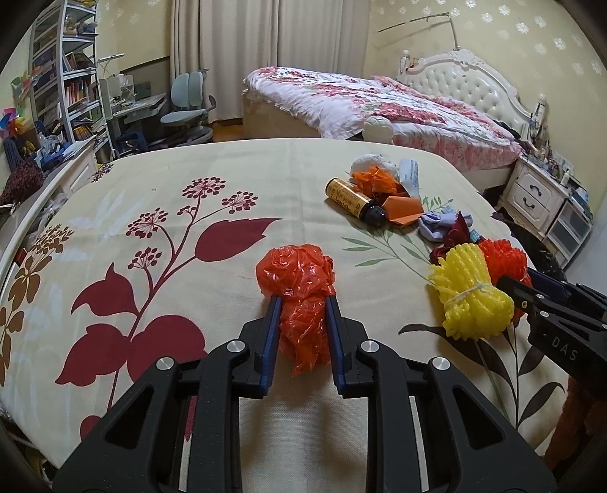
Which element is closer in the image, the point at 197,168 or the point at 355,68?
the point at 197,168

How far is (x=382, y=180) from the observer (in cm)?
22.7

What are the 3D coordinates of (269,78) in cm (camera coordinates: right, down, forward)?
(-25.3, -121.5, 138.6)

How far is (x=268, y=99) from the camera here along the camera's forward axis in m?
1.142

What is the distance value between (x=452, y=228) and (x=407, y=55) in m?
3.290

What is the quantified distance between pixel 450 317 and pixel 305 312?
10.2cm

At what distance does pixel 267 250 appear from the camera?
19.9 cm

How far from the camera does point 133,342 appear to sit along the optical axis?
0.413ft

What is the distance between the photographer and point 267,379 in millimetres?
68

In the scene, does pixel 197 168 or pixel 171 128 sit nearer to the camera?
pixel 197 168

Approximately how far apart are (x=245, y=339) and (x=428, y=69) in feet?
10.327

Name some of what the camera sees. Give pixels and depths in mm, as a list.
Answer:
- table (228, 182): 282 mm
- crumpled orange plastic bag (300, 281): 126 mm

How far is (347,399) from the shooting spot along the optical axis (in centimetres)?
11.5

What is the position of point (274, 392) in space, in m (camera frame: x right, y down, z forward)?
(-0.018, 0.087, 0.117)

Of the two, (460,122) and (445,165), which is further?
(460,122)

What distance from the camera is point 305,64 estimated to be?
2317 millimetres

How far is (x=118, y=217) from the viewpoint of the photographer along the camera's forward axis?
0.741 ft

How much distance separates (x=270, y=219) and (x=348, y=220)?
0.079 metres
